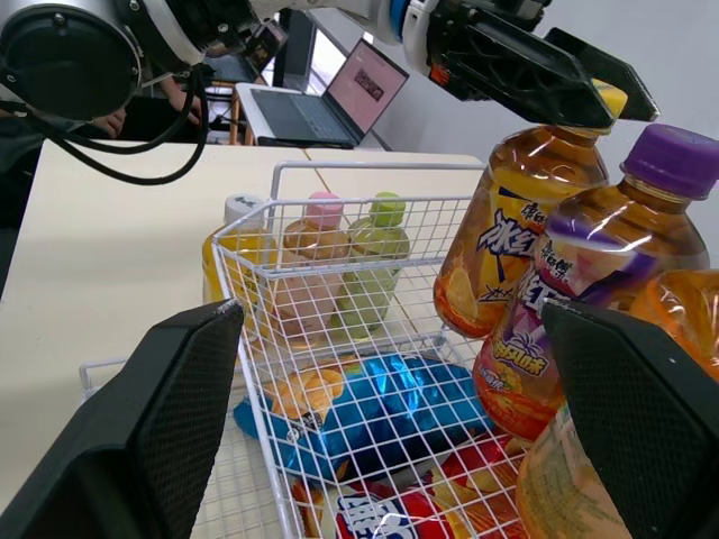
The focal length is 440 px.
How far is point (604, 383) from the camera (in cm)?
7.9
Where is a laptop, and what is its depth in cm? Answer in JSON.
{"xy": [338, 118], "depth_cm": 131.5}
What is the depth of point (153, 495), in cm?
6.1
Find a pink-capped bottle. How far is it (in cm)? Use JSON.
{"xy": [312, 241], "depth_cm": 38.0}
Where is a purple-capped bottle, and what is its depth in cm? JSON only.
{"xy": [612, 236], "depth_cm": 17.8}
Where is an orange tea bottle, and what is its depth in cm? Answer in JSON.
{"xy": [543, 165], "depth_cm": 22.6}
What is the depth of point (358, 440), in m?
0.284
